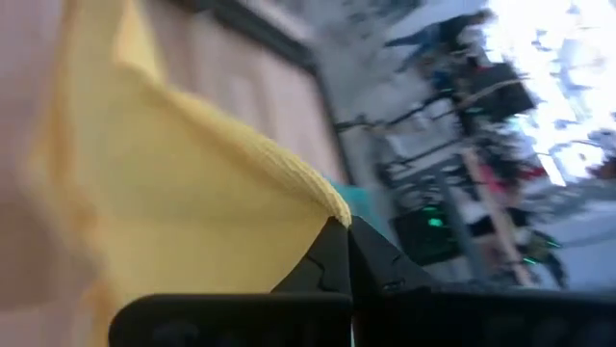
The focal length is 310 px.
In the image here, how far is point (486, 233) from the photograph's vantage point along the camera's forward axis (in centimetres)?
289.7

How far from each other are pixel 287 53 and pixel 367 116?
305.5 centimetres

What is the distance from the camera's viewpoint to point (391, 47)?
3540 millimetres

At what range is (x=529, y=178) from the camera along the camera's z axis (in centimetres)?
300.8

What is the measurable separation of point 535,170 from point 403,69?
167.4 cm

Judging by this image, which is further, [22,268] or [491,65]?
[491,65]

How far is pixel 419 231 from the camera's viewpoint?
9.458 ft

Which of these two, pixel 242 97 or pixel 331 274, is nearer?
pixel 331 274

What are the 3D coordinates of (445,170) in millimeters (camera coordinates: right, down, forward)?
(1379, -49, 3135)

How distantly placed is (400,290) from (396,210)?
3.235m

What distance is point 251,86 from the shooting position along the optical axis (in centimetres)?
52.6

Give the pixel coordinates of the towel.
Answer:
[331,208]

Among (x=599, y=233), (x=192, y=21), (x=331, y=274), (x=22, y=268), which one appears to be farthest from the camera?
(x=599, y=233)

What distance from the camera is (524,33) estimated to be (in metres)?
3.037

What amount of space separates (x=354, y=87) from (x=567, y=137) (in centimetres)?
215.2

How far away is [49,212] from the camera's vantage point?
23.9 cm

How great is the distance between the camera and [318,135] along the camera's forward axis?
0.642m

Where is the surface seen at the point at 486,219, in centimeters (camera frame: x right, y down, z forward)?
(167.3, 41.4, 291.0)
